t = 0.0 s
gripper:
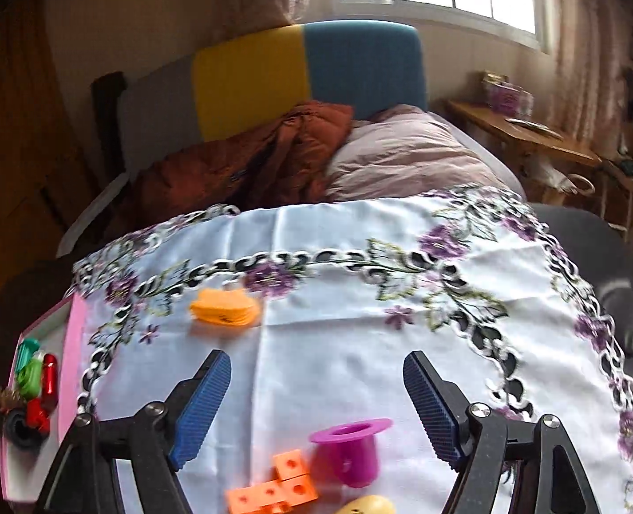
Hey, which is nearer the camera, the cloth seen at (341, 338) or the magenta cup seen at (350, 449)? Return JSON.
{"estimate": "magenta cup"}

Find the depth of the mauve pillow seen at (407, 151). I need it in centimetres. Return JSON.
{"estimate_cm": 49.2}

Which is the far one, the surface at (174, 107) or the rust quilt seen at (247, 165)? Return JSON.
{"estimate": "surface at (174, 107)"}

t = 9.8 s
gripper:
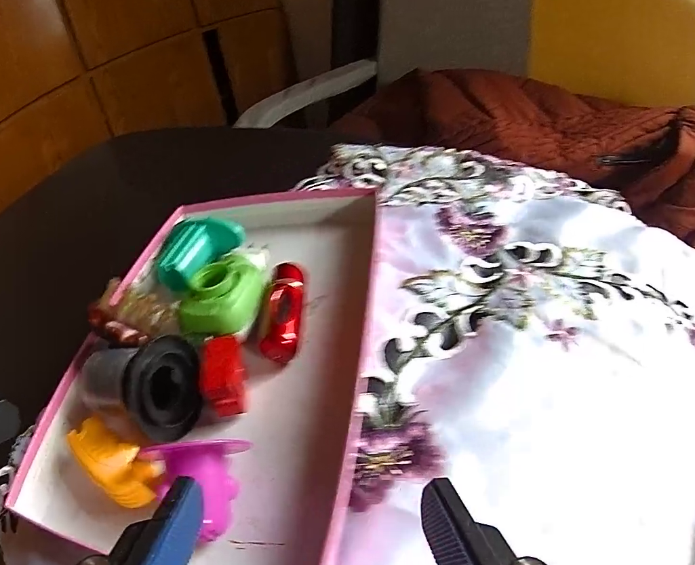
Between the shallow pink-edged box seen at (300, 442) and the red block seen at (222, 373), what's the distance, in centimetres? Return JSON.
{"estimate_cm": 5.4}

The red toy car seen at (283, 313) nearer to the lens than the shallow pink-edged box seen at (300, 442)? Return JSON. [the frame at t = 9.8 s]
{"estimate": false}

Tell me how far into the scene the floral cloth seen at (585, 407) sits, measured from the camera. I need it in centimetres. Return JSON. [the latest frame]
{"estimate_cm": 20.7}

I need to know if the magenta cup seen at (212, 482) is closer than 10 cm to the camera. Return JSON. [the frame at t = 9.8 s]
{"estimate": false}

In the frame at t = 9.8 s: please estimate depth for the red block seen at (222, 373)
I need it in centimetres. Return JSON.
{"estimate_cm": 20.3}

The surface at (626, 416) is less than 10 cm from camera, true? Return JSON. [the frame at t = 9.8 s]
{"estimate": false}

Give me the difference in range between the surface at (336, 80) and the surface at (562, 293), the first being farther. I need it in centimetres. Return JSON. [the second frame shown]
{"estimate_cm": 59.9}

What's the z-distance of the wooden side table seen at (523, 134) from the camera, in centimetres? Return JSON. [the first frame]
{"estimate_cm": 60.8}

